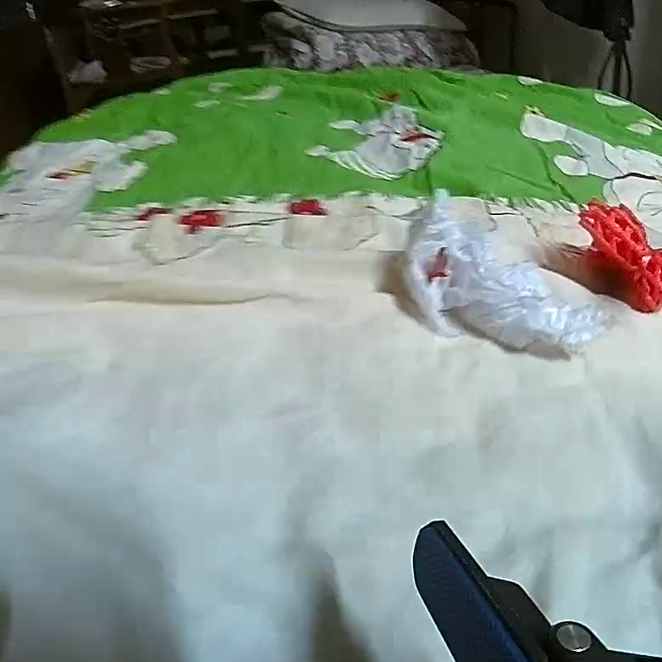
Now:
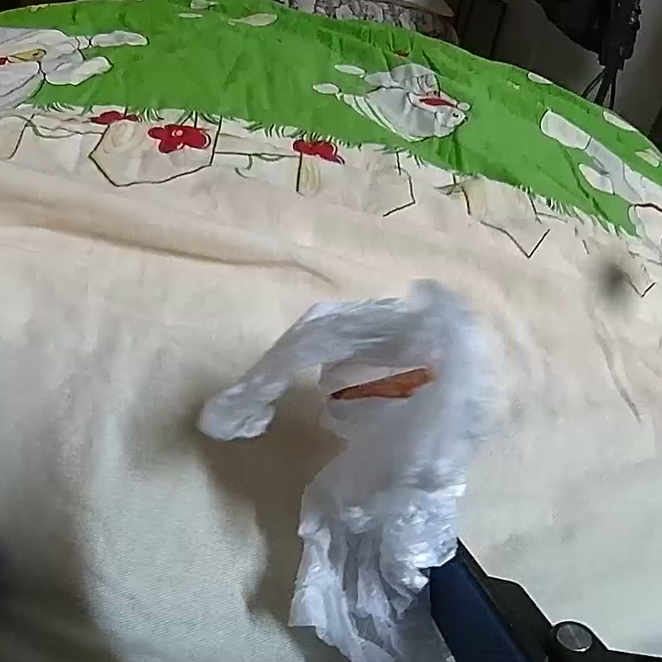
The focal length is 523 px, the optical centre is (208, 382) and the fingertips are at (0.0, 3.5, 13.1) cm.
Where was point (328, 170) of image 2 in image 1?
[311, 223]
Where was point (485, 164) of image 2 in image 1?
[451, 183]
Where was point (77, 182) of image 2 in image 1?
[130, 266]
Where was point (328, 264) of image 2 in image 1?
[306, 292]
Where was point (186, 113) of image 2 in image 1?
[206, 198]
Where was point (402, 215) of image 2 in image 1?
[367, 245]
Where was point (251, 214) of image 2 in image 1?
[252, 268]
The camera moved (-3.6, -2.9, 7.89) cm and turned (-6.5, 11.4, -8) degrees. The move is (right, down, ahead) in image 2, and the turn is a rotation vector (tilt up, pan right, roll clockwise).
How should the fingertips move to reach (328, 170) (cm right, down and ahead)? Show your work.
Same point in image 1: (311, 223)
Lens distortion: large, but it has little effect on this depth
Without the rotation = (311, 223) rotated by (6.5, -11.4, 8) degrees = (233, 169)
Parallax in x = 233 - 328 = -95 px
Pixels from centre = 233 - 208 = 25 px
Depth = (focal length * move right - pixels from centre * move ahead) / parallax = (523 * (-3.6) - 25 * 7.89) / (-95) = (-1882.8 - 197.25) / (-95) = -2080.05 / (-95) = 21.9 cm
Right of the camera ≈ 5.4 cm
Down from the camera ≈ -9.6 cm
Offset = (right, down, depth) - fingertips = (5.4, -9.6, 21.9) - (0.0, 3.5, 13.1) = (5.4, -13.1, 8.8) cm
Between the fingers? no
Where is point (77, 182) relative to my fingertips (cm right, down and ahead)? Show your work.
Same point in image 1: (130, 266)
Lens distortion: too large to triangulate
Depth by eye ≈ 17.9 cm
Right of the camera ≈ -4.9 cm
Down from the camera ≈ -7.4 cm
Offset = (right, down, depth) - fingertips = (-4.9, -7.4, 17.9) - (0.0, 3.5, 13.1) = (-4.9, -10.9, 4.8) cm
Between the fingers? no
